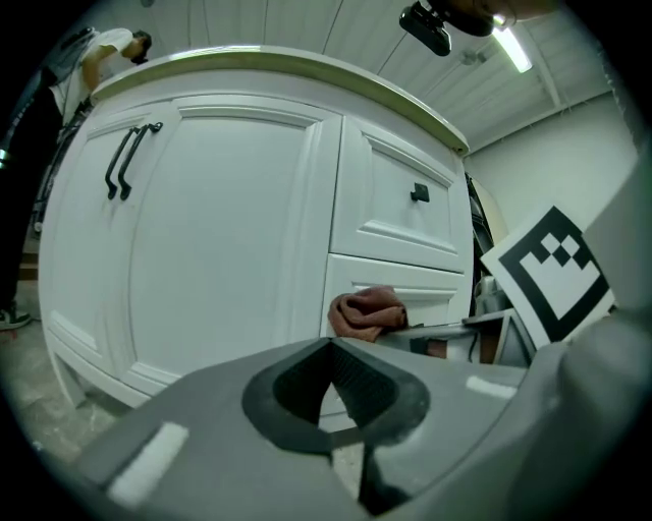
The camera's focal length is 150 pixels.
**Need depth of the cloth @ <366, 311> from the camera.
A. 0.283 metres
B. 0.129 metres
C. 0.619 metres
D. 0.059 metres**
B

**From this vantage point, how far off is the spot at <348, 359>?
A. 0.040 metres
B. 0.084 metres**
B

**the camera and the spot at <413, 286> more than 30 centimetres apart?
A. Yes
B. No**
B

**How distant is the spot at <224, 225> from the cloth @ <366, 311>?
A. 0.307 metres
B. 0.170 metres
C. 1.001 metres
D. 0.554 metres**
B

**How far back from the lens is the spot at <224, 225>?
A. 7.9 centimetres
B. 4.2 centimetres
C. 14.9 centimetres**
C

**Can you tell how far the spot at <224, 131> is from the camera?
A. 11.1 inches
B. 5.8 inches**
B

